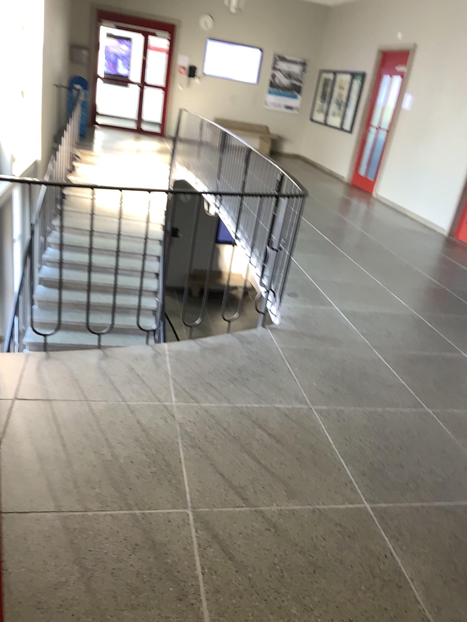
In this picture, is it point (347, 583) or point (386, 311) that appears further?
point (386, 311)

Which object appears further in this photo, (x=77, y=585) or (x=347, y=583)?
(x=347, y=583)

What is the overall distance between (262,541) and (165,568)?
1.20 feet

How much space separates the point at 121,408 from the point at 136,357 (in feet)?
1.58

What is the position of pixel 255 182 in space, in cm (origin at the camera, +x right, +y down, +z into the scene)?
(19, -116, 475)

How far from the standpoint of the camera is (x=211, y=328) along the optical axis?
3.30 meters

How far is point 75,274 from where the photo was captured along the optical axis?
2.73 metres

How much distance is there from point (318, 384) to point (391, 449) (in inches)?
23.1

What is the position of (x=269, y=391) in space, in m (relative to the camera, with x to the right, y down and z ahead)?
(0.19, 0.44, 2.80)

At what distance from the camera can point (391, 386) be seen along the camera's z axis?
10.0 ft

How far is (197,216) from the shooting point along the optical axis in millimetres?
2895

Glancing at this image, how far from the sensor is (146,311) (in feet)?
9.70

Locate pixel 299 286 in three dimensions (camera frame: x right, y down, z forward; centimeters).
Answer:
(55, -19, 440)

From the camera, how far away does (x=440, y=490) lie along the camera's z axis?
7.48 feet

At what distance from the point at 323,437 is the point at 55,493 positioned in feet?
4.04

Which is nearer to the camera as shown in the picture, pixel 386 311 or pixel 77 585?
pixel 77 585

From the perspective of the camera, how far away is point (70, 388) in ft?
8.18

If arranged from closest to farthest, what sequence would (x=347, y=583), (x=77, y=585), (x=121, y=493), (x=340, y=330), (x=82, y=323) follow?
(x=77, y=585) → (x=347, y=583) → (x=121, y=493) → (x=82, y=323) → (x=340, y=330)

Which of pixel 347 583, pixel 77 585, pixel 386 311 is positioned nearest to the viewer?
pixel 77 585

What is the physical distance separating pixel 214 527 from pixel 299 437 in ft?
2.35

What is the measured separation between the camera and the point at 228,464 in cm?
221

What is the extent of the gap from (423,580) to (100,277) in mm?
2021

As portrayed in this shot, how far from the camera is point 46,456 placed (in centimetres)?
206
